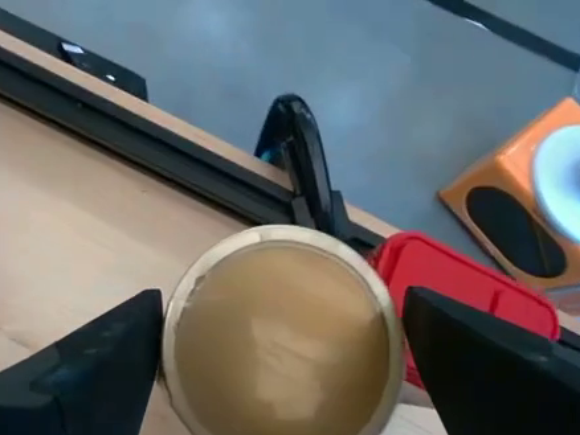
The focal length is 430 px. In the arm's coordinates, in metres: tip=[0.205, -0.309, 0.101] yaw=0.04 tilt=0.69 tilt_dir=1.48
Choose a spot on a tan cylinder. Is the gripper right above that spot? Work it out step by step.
Tan cylinder: pixel (284, 344)
Spot straight below the gripper: (282, 311)
Gap right in the image ≈ 0.000 m
Gap up in the image ≈ -0.008 m
Image right, in the arm's axes = (cos(yaw), sin(yaw)) = (cos(0.04), sin(0.04)) = (0.999, 0.040)
Image up, in the arm's axes = (-sin(yaw), cos(yaw)) = (-0.040, 0.999)
Move = gap right × image right + gap up × image up = 0.000 × (0.999, 0.040) + (-0.008) × (-0.040, 0.999) = (0.000, -0.008) m
Goal = tip + move = (0.205, -0.309) + (0.000, -0.008) = (0.205, -0.317) m
Length of the move = √(0.000² + (-0.008)²) = 0.008 m
Lined up (within 0.02 m)? 0.008 < 0.02, so yes
